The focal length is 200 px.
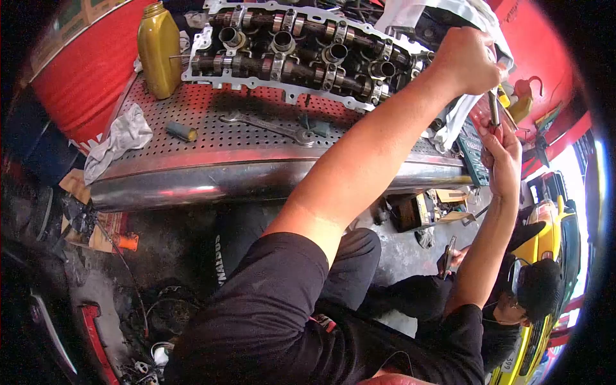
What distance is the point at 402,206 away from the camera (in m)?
0.996

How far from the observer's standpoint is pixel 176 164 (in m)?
0.280

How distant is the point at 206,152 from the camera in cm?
30.3

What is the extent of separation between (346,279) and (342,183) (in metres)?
0.429

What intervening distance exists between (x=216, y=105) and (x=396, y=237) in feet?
3.669

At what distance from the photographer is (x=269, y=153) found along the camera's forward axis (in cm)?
32.5

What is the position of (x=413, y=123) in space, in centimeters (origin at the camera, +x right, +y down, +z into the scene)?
(11.7, -7.8, 16.6)

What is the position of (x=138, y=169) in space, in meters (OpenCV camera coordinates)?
(-0.280, -0.051, 0.256)

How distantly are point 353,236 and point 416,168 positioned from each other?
28.9 cm

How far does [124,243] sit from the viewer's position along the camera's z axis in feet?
2.248

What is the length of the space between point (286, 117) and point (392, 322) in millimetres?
1122

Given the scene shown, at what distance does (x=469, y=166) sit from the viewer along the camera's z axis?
46.8 centimetres

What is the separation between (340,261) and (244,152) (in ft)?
1.369

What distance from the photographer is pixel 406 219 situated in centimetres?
101.4

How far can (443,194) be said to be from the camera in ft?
3.514

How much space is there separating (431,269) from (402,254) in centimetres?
27.4

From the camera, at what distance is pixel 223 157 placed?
0.998 feet

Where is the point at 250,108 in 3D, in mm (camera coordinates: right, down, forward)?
(-101, -185, 367)
